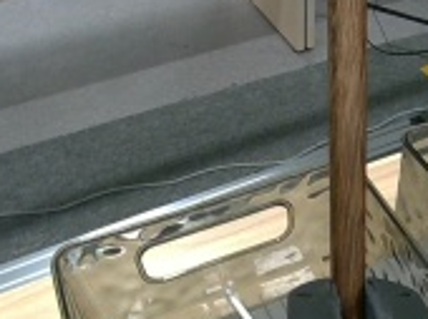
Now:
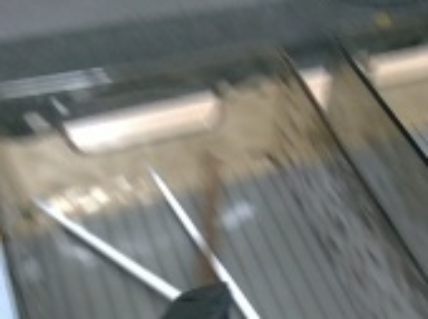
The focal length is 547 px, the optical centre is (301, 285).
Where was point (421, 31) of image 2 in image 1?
out of view
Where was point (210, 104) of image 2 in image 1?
[277, 214]
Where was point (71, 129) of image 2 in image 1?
[145, 258]
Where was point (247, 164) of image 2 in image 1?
[319, 270]
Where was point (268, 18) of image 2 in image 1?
[315, 82]
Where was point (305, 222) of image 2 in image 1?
out of view
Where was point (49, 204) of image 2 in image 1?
out of view
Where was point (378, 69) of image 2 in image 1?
out of view
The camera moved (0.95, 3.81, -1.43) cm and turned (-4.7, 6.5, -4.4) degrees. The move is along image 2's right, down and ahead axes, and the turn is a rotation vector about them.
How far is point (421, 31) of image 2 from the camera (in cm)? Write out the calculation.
Same point in image 1: out of view, so can't triangulate
Depth by eye ≈ 32.9 cm
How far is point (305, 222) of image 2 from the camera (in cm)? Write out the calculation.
Same point in image 1: out of view, so can't triangulate
Depth by eye ≈ 32.4 cm
